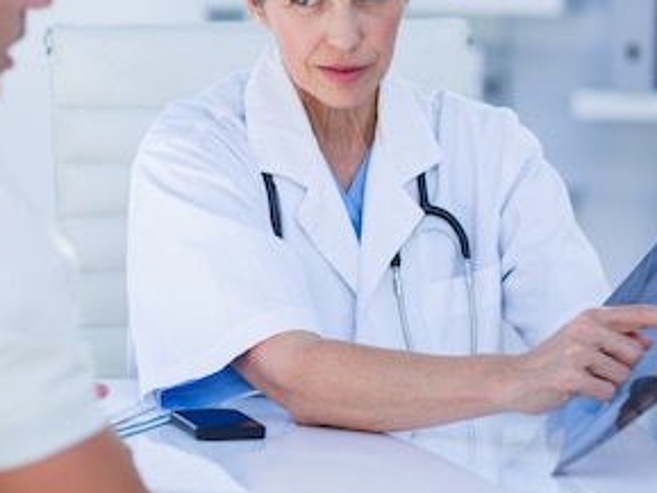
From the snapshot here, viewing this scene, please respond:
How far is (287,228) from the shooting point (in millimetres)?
2195

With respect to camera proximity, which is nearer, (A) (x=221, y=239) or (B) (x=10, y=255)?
(B) (x=10, y=255)

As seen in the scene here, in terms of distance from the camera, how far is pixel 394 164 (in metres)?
2.25

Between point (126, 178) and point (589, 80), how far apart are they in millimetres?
1633

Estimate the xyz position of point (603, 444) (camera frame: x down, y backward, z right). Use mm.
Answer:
(168, -1819, 234)

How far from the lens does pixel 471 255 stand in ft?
7.38

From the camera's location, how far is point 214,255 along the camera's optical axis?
206 cm

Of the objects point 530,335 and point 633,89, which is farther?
point 633,89

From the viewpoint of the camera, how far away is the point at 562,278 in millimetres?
2235

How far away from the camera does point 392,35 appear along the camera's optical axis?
2251 mm

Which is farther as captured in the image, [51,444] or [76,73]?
[76,73]

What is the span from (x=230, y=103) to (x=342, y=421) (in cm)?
46

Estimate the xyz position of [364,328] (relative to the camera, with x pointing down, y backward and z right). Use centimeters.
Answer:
(8, -218, 4)

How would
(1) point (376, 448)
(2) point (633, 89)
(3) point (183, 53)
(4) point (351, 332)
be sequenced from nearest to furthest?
1. (1) point (376, 448)
2. (4) point (351, 332)
3. (3) point (183, 53)
4. (2) point (633, 89)

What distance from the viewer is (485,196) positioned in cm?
228

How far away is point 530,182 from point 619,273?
1.81 meters

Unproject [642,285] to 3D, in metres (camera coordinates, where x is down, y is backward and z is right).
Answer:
(0.03, -1.91, 0.28)

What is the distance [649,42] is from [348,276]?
1.71 m

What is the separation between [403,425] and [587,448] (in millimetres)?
224

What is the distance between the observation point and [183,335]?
2.04 m

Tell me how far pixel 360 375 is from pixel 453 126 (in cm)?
46

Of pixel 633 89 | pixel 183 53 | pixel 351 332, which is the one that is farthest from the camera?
pixel 633 89

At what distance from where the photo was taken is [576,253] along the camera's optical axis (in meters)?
2.25
